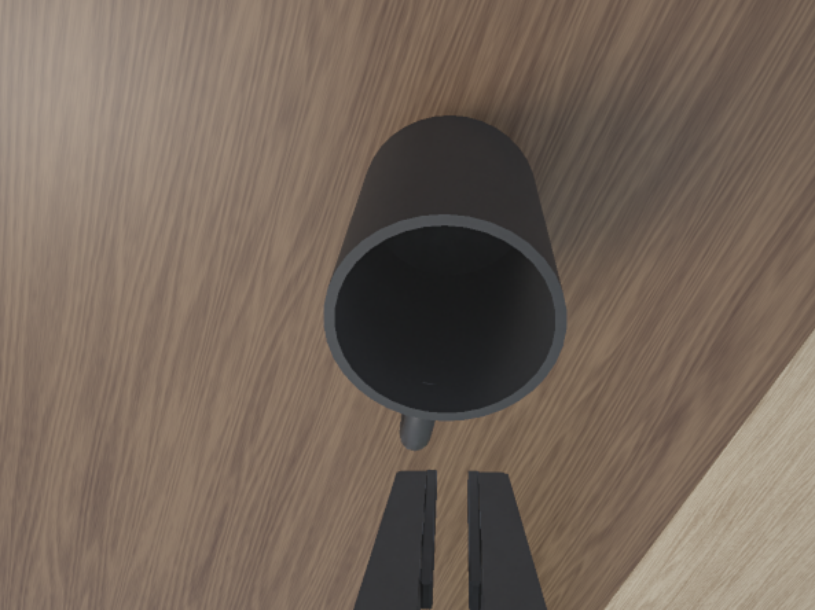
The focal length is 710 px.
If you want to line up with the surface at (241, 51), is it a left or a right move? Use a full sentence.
With respect to the fingers, the surface at (241, 51) is located on the left.

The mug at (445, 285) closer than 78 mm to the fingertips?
no

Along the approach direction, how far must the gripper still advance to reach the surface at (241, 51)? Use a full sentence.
The axial distance from the jaws to the surface at (241, 51) is 138 mm.

